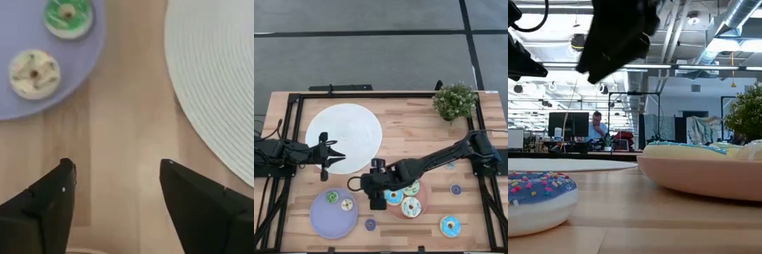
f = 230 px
| required lateral move for the green donut near (x=68, y=16) | Left |
| measured fingertip distance to the cream donut near (x=33, y=73) | 5 inches |
| up/down move to align with the green donut near (x=68, y=16) (tool frame) | Up 3 inches |
| the green donut near (x=68, y=16) forward distance from tips along the approach axis | 6 inches |
